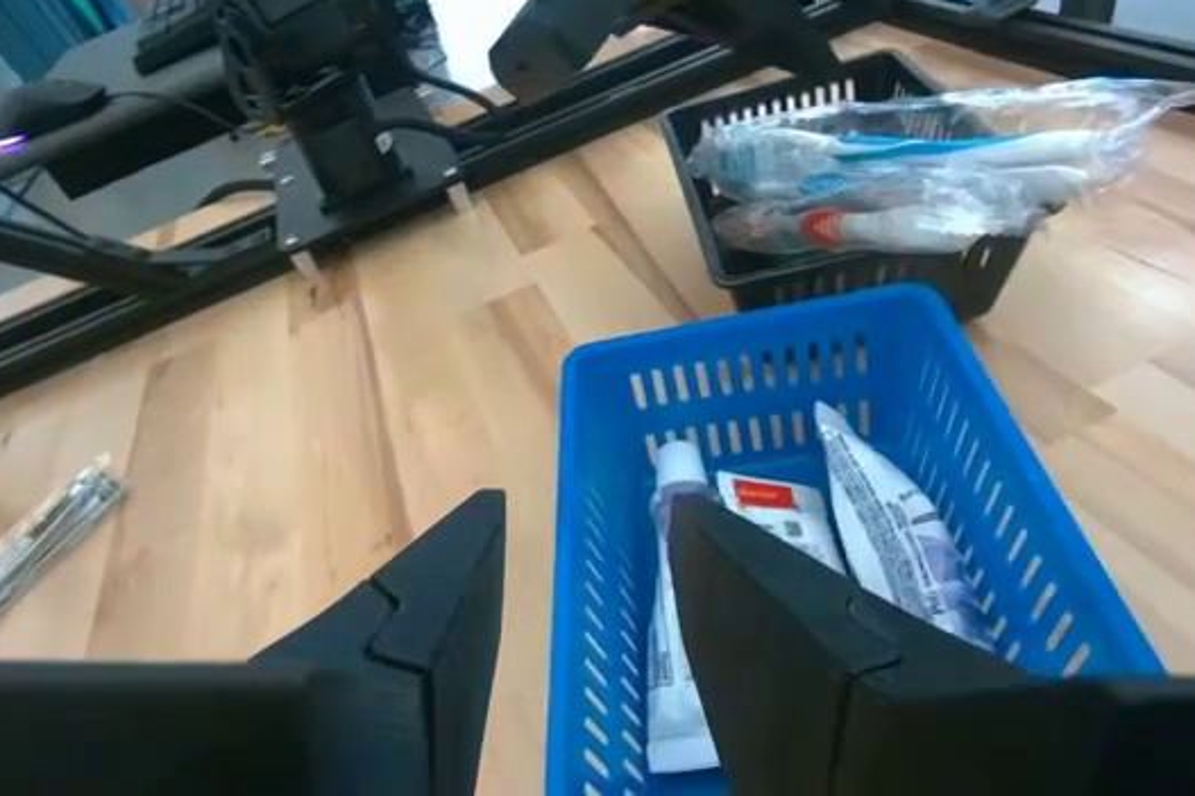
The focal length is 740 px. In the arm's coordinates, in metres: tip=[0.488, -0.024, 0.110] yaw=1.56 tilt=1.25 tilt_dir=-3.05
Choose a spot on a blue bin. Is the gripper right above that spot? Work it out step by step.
Blue bin: pixel (765, 341)
Spot straight below the gripper: below the image
Gap right in the image ≈ 0.044 m
Gap up in the image ≈ 0.115 m
Image right, in the arm's axes = (cos(yaw), sin(yaw)) = (cos(1.56), sin(1.56)) = (0.011, 1.000)
Image up, in the arm's axes = (-sin(yaw), cos(yaw)) = (-1.000, 0.011)
Move = gap right * image right + gap up * image up = 0.044 * (0.011, 1.000) + 0.115 * (-1.000, 0.011) = (-0.115, 0.045) m
New position = tip + move = (0.488, -0.024) + (-0.115, 0.045) = (0.373, 0.021) m
Length of the move = sqrt((-0.115)^2 + 0.045^2) = 0.123 m
Lined up (within 0.02 m)? 0.123 >= 0.02, so no
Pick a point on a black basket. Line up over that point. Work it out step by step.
Black basket: pixel (835, 250)
Spot straight below the gripper: below the image
Gap right in the image ≈ 0.080 m
Gap up in the image ≈ 0.167 m
Image right, in the arm's axes = (cos(yaw), sin(yaw)) = (cos(1.56), sin(1.56)) = (0.011, 1.000)
Image up, in the arm's axes = (-sin(yaw), cos(yaw)) = (-1.000, 0.011)
Move = gap right * image right + gap up * image up = 0.080 * (0.011, 1.000) + 0.167 * (-1.000, 0.011) = (-0.166, 0.082) m
New position = tip + move = (0.488, -0.024) + (-0.166, 0.082) = (0.322, 0.058) m
Length of the move = sqrt((-0.166)^2 + 0.082^2) = 0.185 m
Lined up before moving (within 0.02 m)? 0.185 >= 0.02, so no
